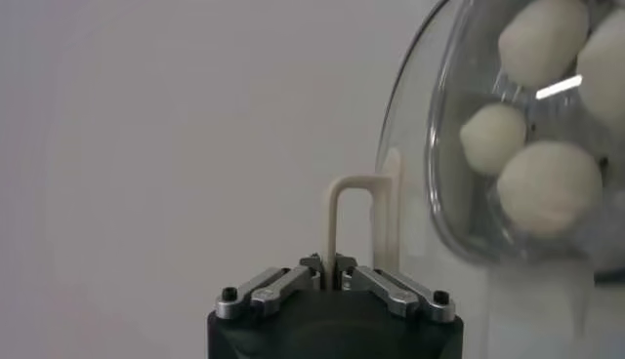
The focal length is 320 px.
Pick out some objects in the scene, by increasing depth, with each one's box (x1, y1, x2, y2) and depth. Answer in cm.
white ball: [497, 141, 603, 238]; 22.5 cm
white ball: [499, 0, 589, 88]; 24.0 cm
white ball: [460, 104, 526, 176]; 29.7 cm

